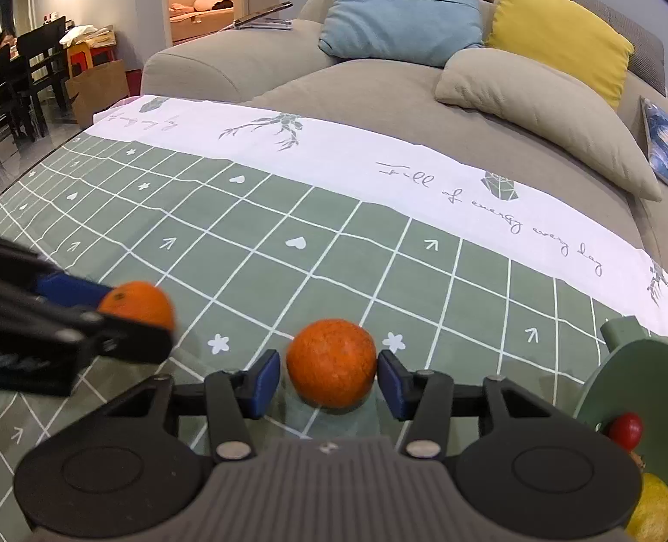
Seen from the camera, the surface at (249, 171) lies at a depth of 30.6 cm.
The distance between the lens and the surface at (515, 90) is 39.8 cm.
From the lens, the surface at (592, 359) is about 18.2 cm away.
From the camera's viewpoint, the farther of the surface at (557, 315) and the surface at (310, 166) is the surface at (310, 166).
